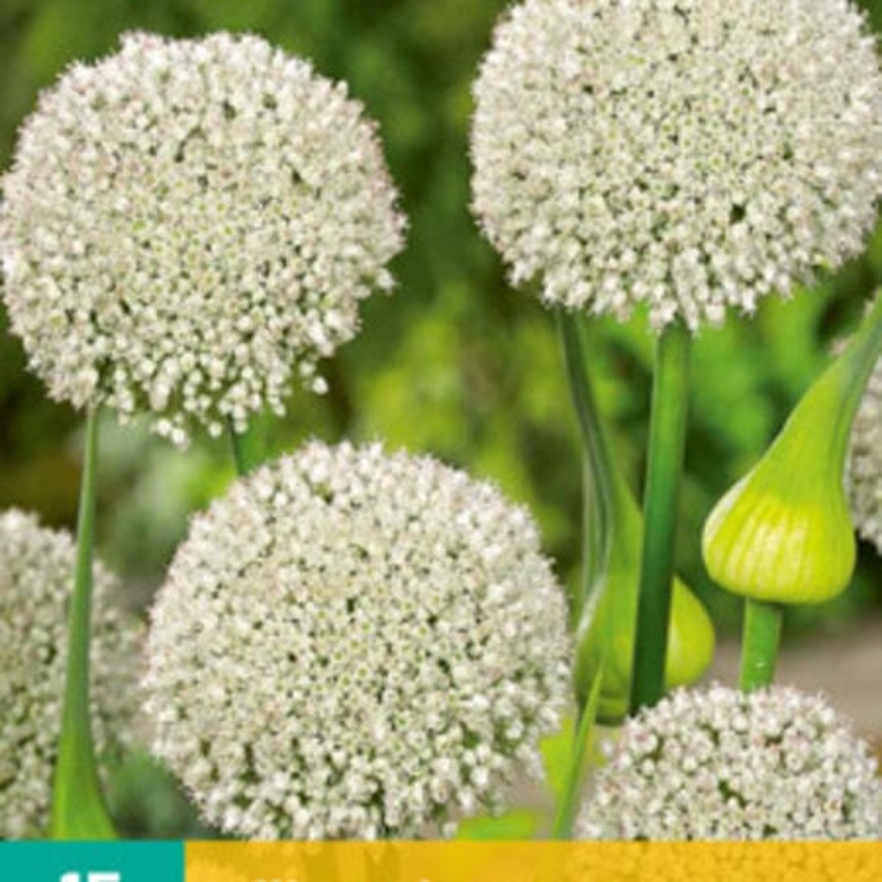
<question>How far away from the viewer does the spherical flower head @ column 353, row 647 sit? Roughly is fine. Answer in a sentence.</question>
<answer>From the viewpoint of this photo, the spherical flower head @ column 353, row 647 is 26 in away.</answer>
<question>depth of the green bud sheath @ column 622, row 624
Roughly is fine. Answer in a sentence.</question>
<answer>From the lens, the green bud sheath @ column 622, row 624 is about 28 in away.</answer>
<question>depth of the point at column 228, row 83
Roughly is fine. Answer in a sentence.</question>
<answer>The camera is separated from the point at column 228, row 83 by 27 in.</answer>
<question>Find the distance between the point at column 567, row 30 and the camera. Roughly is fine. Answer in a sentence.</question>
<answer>The camera is separated from the point at column 567, row 30 by 27 in.</answer>
